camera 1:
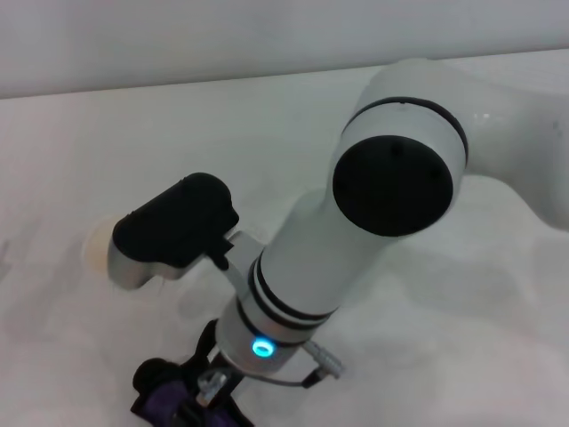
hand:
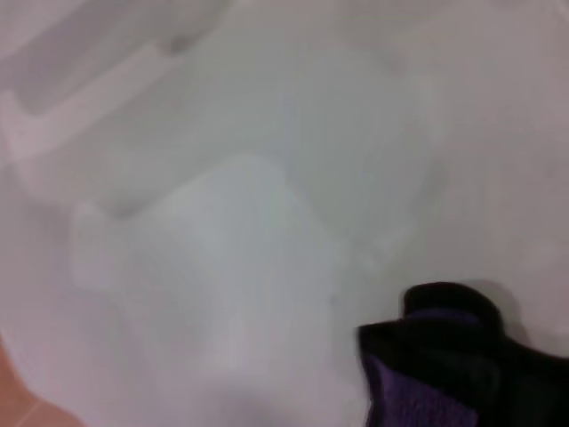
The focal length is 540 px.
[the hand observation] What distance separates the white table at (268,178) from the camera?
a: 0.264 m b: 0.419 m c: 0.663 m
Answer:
a
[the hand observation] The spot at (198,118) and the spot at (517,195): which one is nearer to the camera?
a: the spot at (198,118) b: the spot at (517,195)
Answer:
b
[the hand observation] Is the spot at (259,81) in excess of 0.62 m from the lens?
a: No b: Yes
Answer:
a
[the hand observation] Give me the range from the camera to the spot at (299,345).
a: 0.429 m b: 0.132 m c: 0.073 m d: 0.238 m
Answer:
d
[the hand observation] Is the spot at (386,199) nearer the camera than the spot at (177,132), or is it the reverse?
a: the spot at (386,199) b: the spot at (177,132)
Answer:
a
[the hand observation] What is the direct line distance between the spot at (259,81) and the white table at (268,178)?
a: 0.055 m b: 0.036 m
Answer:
a
